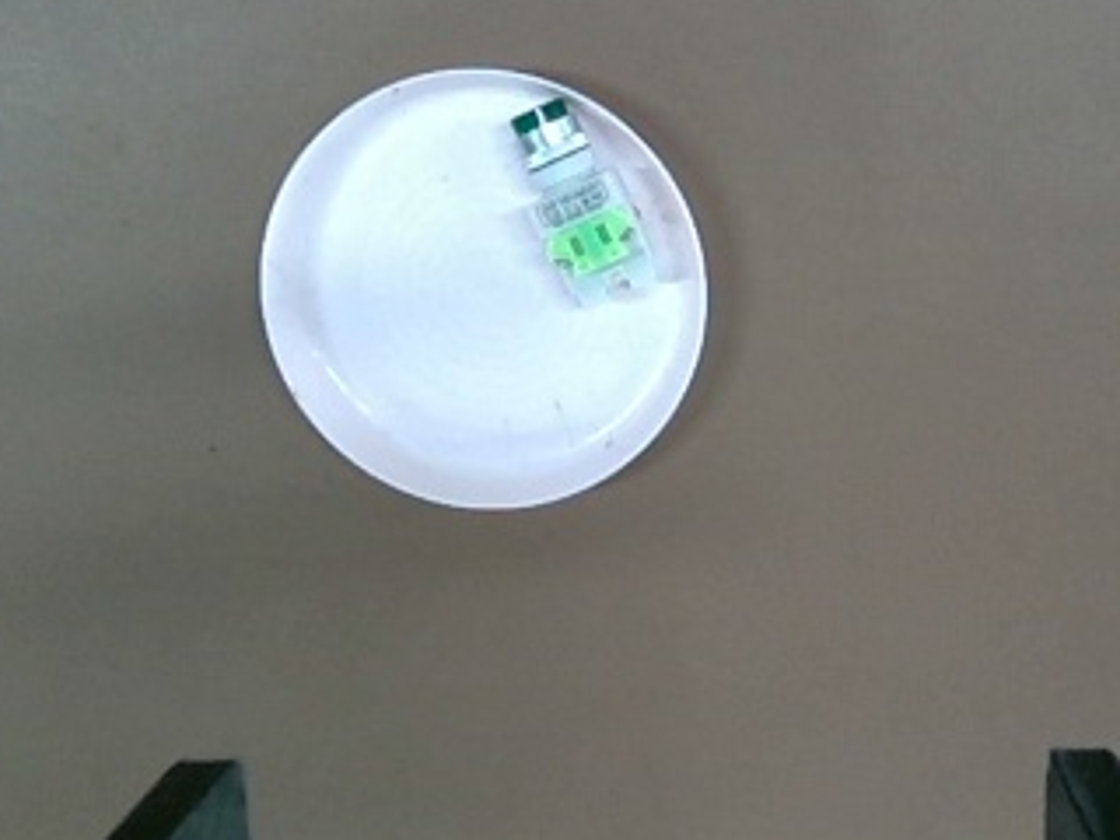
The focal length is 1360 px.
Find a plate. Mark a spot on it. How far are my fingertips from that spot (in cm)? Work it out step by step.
Where the fingertips would meet: pixel (657, 783), depth ≈ 16.4 cm
Plate: pixel (432, 341), depth ≈ 57.8 cm
Forward = object depth - fingertip depth = 57.8 - 16.4 = 41.4 cm
Right of the fingertips ≈ -12.2 cm
Down from the fingertips ≈ -3.2 cm
Straight-line distance = √(forward² + right² + down²) = √(41.4² + (-12.2)² + (-3.2)²) = 43.3 cm
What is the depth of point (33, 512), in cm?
60.1
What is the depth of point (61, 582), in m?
0.61
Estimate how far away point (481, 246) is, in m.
0.57
